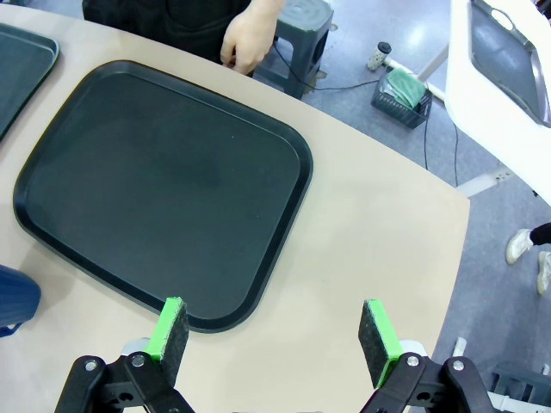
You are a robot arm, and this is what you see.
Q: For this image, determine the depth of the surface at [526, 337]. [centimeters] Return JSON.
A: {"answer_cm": 132.2}
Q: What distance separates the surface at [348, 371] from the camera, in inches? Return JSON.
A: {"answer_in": 13.2}
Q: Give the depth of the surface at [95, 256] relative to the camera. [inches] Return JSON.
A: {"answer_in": 12.3}
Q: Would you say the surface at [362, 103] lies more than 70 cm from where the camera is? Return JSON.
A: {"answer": true}
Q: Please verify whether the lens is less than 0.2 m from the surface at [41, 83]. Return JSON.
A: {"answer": false}
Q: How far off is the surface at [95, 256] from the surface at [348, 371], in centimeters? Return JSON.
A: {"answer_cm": 32.6}
